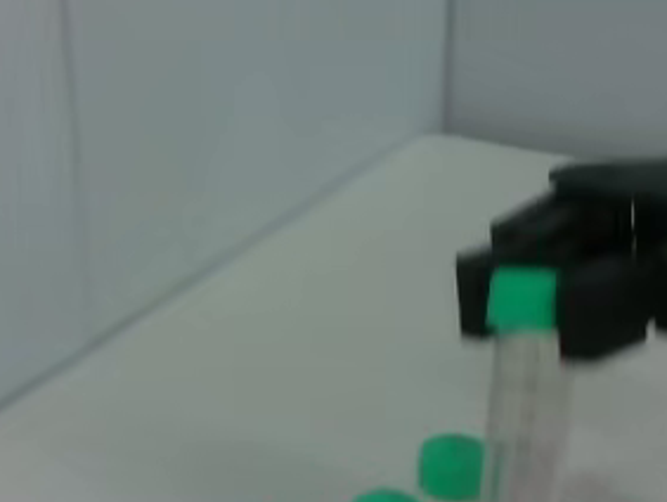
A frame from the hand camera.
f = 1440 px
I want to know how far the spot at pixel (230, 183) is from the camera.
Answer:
approximately 781 mm
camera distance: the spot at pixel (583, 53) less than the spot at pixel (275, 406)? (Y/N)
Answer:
N
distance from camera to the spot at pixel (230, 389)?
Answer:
approximately 668 mm
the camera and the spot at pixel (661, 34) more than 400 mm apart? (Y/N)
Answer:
Y
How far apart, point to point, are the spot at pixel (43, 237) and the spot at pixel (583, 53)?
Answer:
approximately 418 mm
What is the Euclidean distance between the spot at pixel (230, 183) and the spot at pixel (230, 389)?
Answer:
approximately 152 mm
